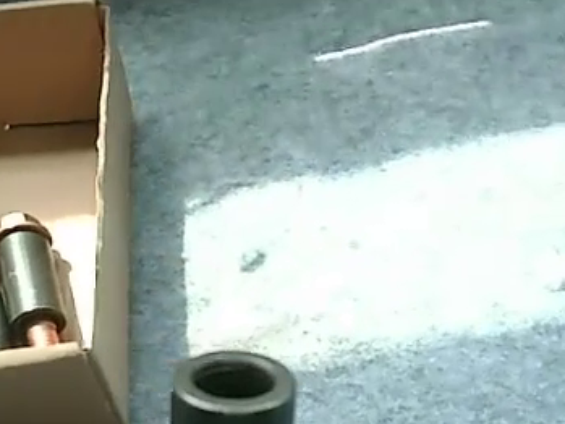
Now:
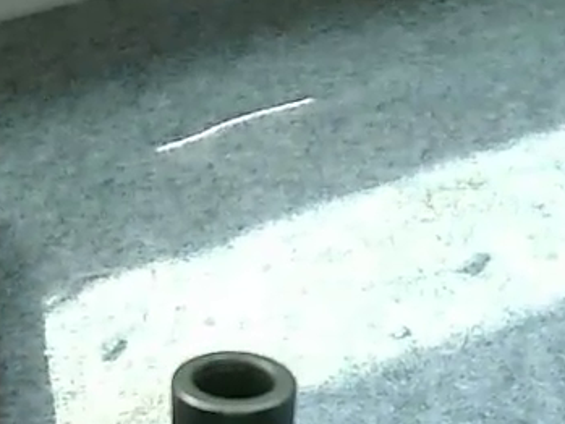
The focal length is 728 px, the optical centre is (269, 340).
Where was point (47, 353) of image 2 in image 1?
[184, 256]
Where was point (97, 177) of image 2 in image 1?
[252, 80]
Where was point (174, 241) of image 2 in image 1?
[324, 158]
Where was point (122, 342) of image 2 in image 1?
[261, 255]
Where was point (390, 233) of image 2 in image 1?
[558, 178]
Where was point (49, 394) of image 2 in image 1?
[183, 297]
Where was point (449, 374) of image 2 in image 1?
out of view
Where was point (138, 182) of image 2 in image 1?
[293, 90]
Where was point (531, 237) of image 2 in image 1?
out of view
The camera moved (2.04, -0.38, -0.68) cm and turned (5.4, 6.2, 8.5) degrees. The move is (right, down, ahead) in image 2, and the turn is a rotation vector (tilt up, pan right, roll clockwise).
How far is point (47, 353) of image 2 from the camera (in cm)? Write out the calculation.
Match in image 1: (184, 256)
Lens distortion: small
Without the rotation = (184, 256) rotated by (-5.4, -6.2, -8.5) degrees = (97, 343)
Shift in x = 97 - 47 = 50 px
Pixels from centre = 97 - 269 = -172 px
Depth = (focal length · move right - pixels from centre · move ahead) / shift = (728 · 2.04 - (-172) · (-0.68)) / 50 = (1485.12 - 116.96) / 50 = 1368.16 / 50 = 27.4 cm
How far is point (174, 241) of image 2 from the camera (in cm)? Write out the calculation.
Match in image 1: (324, 158)
Lens distortion: small
Without the rotation = (324, 158) rotated by (-5.4, -6.2, -8.5) degrees = (223, 229)
Shift in x = 223 - 174 = 49 px
Pixels from centre = 223 - 269 = -46 px
Depth = (focal length · move right - pixels from centre · move ahead) / shift = (728 · 2.04 - (-46) · (-0.68)) / 49 = (1485.12 - 31.28) / 49 = 1453.84 / 49 = 29.7 cm
